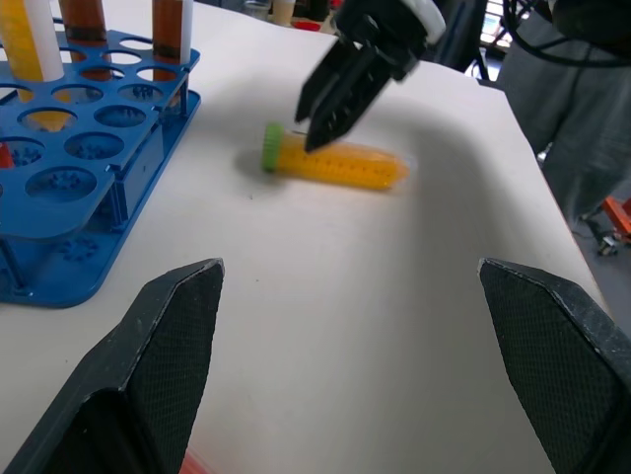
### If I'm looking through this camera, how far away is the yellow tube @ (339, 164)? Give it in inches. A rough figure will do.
11

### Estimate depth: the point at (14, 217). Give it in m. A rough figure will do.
0.16

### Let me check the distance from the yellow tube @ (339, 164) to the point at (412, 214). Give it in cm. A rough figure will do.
6

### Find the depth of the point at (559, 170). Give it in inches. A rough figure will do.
39

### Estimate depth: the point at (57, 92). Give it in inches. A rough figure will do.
9

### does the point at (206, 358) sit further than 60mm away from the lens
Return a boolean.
true

